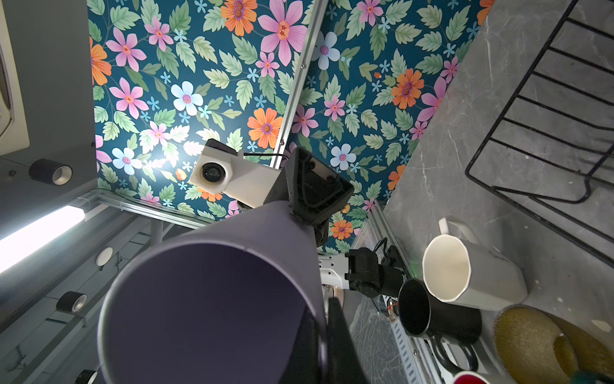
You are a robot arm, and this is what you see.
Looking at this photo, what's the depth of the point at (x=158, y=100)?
approx. 637 mm
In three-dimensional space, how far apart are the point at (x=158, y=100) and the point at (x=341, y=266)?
approx. 686 mm
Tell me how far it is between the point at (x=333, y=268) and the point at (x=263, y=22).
approx. 612 mm
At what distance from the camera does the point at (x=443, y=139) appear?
approx. 537 mm
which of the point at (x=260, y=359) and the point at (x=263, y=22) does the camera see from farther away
the point at (x=263, y=22)
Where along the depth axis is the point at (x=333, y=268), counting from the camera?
approx. 481 mm
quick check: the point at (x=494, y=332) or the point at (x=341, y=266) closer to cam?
the point at (x=494, y=332)
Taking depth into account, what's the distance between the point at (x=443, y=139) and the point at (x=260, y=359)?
approx. 576 mm
